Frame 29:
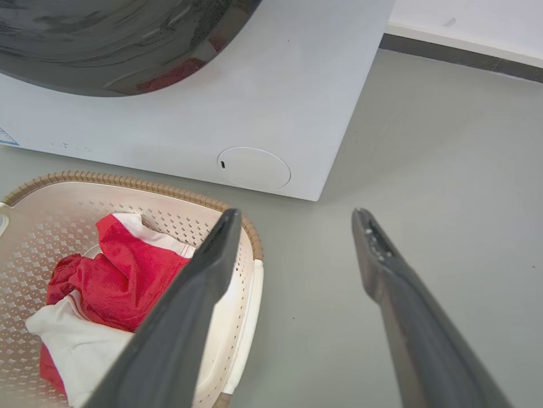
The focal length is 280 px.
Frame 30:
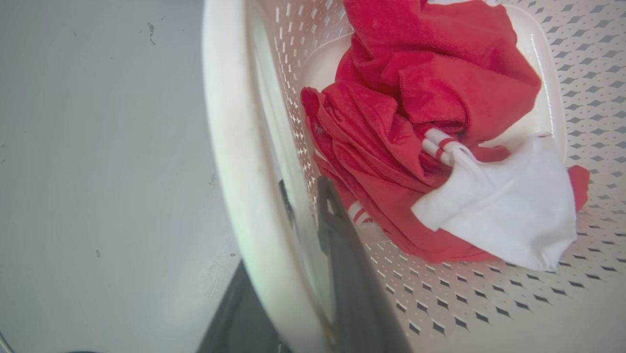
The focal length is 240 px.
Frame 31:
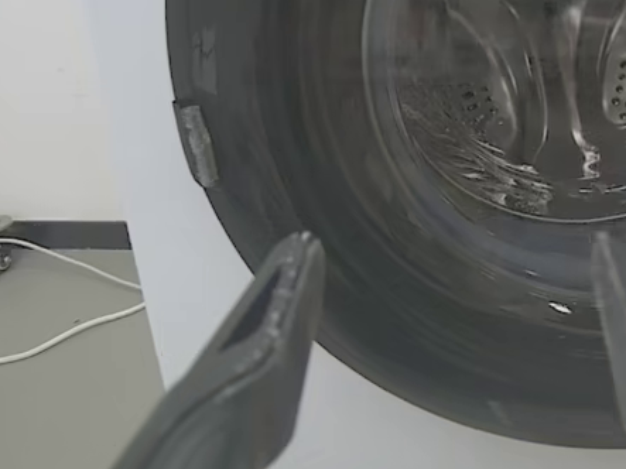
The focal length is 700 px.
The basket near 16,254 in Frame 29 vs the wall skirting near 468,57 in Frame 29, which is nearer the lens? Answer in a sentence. The nearer one is the basket.
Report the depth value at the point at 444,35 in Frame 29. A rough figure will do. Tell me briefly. 28 inches or so.
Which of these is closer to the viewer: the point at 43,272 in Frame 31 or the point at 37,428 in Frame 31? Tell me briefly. Should be the point at 37,428 in Frame 31.
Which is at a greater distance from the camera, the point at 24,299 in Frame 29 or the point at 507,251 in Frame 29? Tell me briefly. The point at 507,251 in Frame 29.
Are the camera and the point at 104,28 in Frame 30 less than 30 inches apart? Yes.
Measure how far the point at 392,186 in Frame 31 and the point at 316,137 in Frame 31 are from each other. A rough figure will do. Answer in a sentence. It comes to 2 inches.
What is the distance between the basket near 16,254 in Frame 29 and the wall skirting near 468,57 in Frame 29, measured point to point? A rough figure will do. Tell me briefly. ~43 inches
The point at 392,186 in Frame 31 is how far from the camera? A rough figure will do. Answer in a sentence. It's roughly 17 inches from the lens.
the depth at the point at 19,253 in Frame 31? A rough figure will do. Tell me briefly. Close to 50 inches.
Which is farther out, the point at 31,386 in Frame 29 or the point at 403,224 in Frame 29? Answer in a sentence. That's the point at 403,224 in Frame 29.
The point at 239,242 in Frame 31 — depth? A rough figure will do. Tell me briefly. 17 inches, roughly.
